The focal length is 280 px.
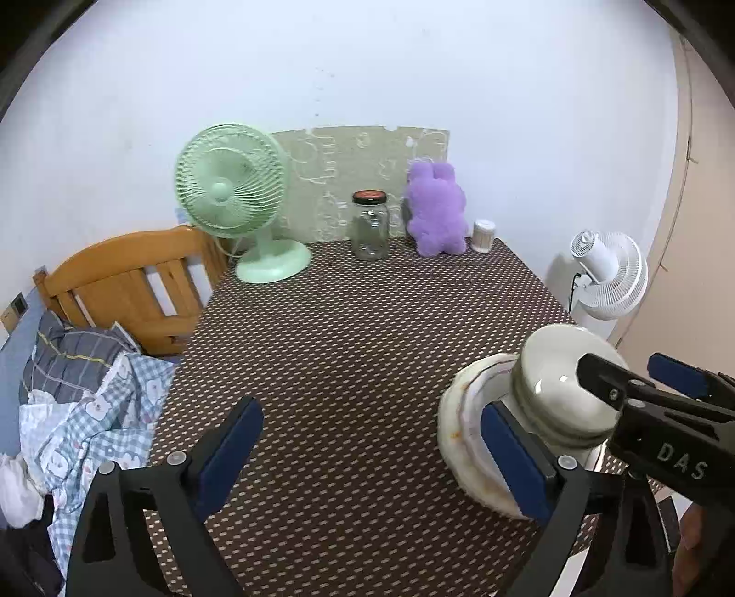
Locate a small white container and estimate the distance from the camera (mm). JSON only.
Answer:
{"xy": [485, 234], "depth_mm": 603}

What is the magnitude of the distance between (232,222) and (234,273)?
182 millimetres

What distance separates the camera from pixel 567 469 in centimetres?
6.1

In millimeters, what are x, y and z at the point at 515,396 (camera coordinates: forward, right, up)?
(216, 126, -66)

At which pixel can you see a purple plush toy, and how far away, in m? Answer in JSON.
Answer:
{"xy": [437, 211], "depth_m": 0.563}

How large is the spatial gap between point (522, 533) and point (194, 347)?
0.521 meters

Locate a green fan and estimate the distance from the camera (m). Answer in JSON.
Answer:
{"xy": [230, 193], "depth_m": 0.376}

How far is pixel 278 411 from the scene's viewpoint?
12.72 inches

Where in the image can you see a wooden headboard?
(124, 285)

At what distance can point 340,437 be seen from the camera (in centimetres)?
29.8

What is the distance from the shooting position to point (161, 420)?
0.292 m

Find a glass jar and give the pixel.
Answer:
(370, 225)

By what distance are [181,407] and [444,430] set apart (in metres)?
0.339

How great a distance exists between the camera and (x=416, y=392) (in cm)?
34.5

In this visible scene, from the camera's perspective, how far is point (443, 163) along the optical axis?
0.577 meters

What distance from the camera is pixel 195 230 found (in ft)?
1.867

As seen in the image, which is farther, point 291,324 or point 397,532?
point 291,324

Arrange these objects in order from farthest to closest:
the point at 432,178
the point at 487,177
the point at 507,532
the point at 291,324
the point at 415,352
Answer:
the point at 487,177 → the point at 432,178 → the point at 291,324 → the point at 415,352 → the point at 507,532

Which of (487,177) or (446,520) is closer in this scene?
(446,520)

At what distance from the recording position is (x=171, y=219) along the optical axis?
0.564m

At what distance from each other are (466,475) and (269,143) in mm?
497

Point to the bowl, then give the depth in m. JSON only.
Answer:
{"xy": [556, 386], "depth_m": 0.195}

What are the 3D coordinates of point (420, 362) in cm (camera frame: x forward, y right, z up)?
(38.3, 6.9, -5.8)
